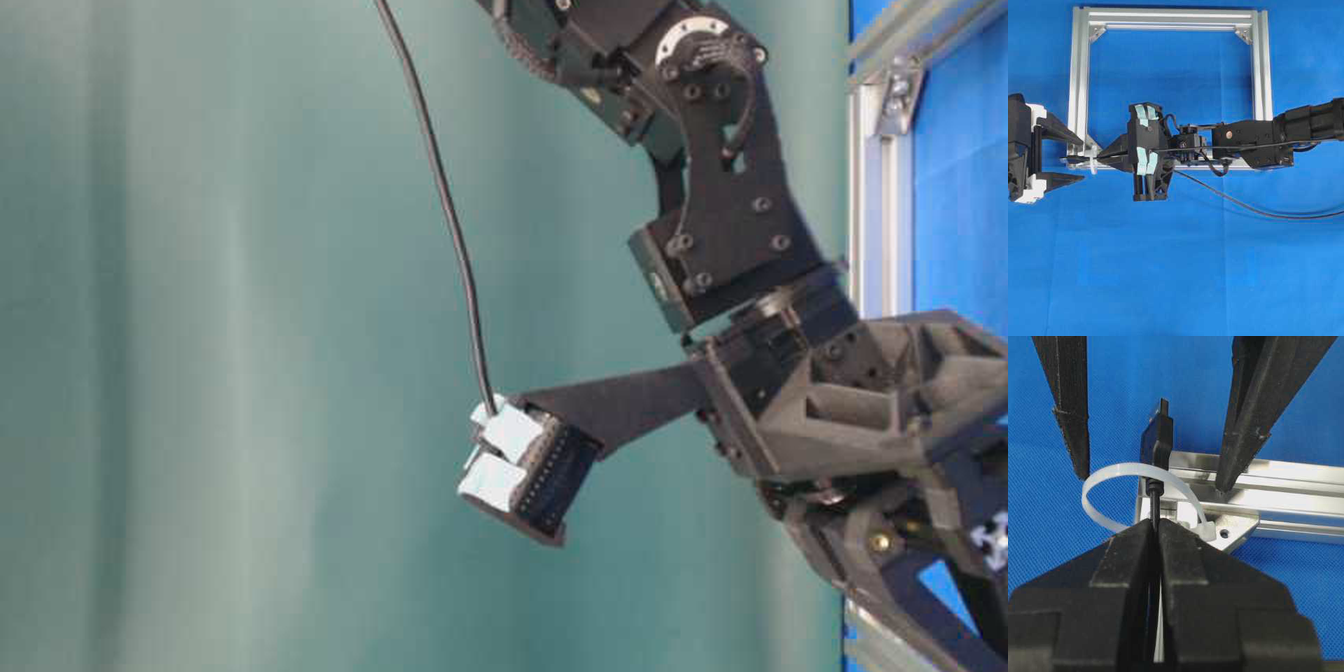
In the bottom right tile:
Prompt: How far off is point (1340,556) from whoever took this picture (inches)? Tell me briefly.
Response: 9.3 inches from the camera.

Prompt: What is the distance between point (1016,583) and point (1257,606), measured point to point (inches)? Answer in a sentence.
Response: I'd say 6.2 inches.

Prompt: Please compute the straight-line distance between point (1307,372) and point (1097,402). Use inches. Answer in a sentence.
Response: The distance is about 7.0 inches.

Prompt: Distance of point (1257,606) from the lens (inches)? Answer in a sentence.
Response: The camera is 3.2 inches from point (1257,606).

